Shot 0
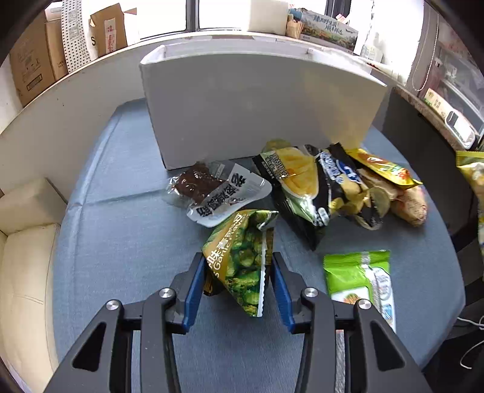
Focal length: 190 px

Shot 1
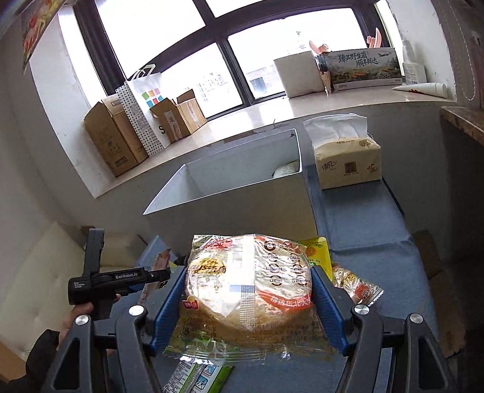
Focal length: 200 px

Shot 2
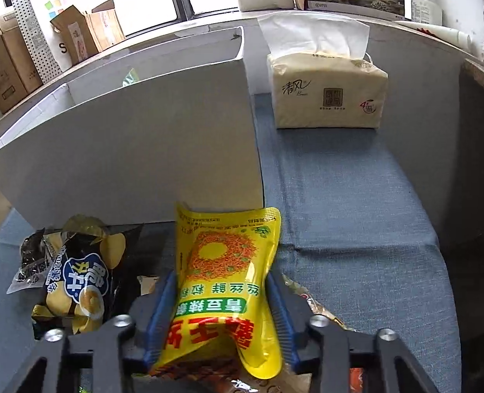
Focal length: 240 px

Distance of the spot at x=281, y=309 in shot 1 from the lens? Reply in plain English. Estimated at 0.082 meters.
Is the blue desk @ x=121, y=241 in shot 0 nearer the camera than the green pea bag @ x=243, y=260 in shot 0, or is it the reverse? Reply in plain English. The green pea bag, I think.
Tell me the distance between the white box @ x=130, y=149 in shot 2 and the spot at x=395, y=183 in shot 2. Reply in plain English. Close to 0.226 meters.
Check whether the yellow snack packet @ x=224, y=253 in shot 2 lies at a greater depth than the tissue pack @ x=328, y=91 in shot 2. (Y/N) N
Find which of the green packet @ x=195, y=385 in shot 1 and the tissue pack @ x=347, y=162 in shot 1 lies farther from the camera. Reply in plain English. I'd go with the tissue pack.
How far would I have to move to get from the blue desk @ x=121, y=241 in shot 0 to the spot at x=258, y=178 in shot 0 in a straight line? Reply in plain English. I get 0.136 meters.
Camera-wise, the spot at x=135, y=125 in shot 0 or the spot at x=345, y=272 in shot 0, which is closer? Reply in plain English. It looks like the spot at x=345, y=272 in shot 0 is nearer.
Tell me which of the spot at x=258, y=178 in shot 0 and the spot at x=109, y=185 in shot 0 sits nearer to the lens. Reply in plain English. the spot at x=258, y=178 in shot 0
